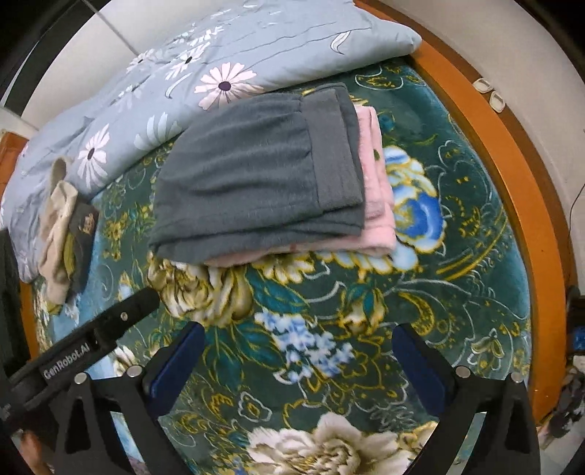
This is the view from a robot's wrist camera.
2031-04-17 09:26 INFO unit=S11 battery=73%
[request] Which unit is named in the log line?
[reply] S11
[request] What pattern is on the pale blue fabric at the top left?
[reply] It has a print of white daisies.
[request] Under 30 cm from the camera, the folded grey garment located at (263, 179)? True or false?
[reply] True
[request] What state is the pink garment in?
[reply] Folded.
[request] Please report the distance between the lens and the point at (251, 74). (in centimeters)
[reply] About 31.5 cm
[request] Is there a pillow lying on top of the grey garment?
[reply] No, there isn't.
